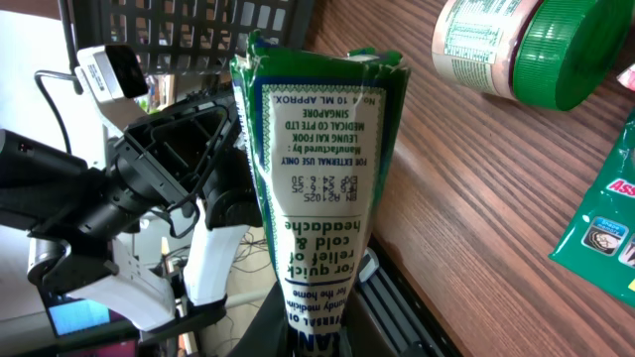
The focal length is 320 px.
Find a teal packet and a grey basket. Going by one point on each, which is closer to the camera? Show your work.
Teal packet: pixel (593, 252), depth ~ 18.8 cm
Grey basket: pixel (184, 35), depth ~ 36.4 cm
Comparison: 18.8 < 36.4
Answer: teal packet
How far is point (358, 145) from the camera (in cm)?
6.4
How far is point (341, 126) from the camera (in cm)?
6.2
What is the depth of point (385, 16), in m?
0.332
